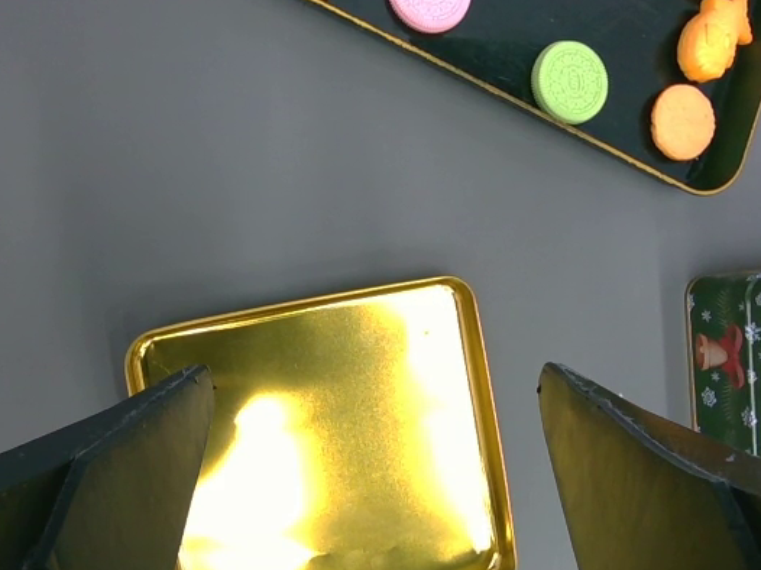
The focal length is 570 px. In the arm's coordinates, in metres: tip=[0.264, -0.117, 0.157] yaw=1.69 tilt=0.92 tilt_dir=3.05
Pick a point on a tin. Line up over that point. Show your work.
Tin: at (728, 337)
Going straight down, the gripper lands at: (302, 350)
Error right in the picture ≈ 0.237 m
Error up in the picture ≈ 0.005 m
Picture right, in the arm's axes = (cos(yaw), sin(yaw)) = (cos(1.69), sin(1.69)) = (-0.119, 0.993)
Picture up, in the arm's axes = (-sin(yaw), cos(yaw)) = (-0.993, -0.119)
Move = error right · picture right + error up · picture up = 0.237 · (-0.119, 0.993) + 0.005 · (-0.993, -0.119) = (-0.033, 0.235) m
New position = tip + move = (0.264, -0.117) + (-0.033, 0.235) = (0.231, 0.118) m
Distance to move = √((-0.033)² + 0.235²) = 0.237 m
Already lined up (within 0.02 m)? 0.237 ≥ 0.02, so no
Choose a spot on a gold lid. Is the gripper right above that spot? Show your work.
Gold lid: at (378, 524)
Going straight down, the gripper lands at: (302, 350)
Error right in the picture ≈ 0.040 m
Error up in the picture ≈ -0.092 m
Picture right, in the arm's axes = (cos(yaw), sin(yaw)) = (cos(1.69), sin(1.69)) = (-0.119, 0.993)
Picture up, in the arm's axes = (-sin(yaw), cos(yaw)) = (-0.993, -0.119)
Move = error right · picture right + error up · picture up = 0.040 · (-0.119, 0.993) + (-0.092) · (-0.993, -0.119) = (0.087, 0.051) m
New position = tip + move = (0.264, -0.117) + (0.087, 0.051) = (0.351, -0.066) m
Distance to move = √(0.087² + 0.051²) = 0.101 m
Lined up (within 0.02 m)? 0.101 ≥ 0.02, so no
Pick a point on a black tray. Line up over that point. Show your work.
Black tray: at (508, 18)
Going straight down, the gripper lands at: (302, 350)
Error right in the picture ≈ 0.109 m
Error up in the picture ≈ 0.179 m
Picture right, in the arm's axes = (cos(yaw), sin(yaw)) = (cos(1.69), sin(1.69)) = (-0.119, 0.993)
Picture up, in the arm's axes = (-sin(yaw), cos(yaw)) = (-0.993, -0.119)
Move = error right · picture right + error up · picture up = 0.109 · (-0.119, 0.993) + 0.179 · (-0.993, -0.119) = (-0.191, 0.087) m
New position = tip + move = (0.264, -0.117) + (-0.191, 0.087) = (0.073, -0.030) m
Distance to move = √((-0.191)² + 0.087²) = 0.210 m
Already lined up (within 0.02 m)? 0.210 ≥ 0.02, so no
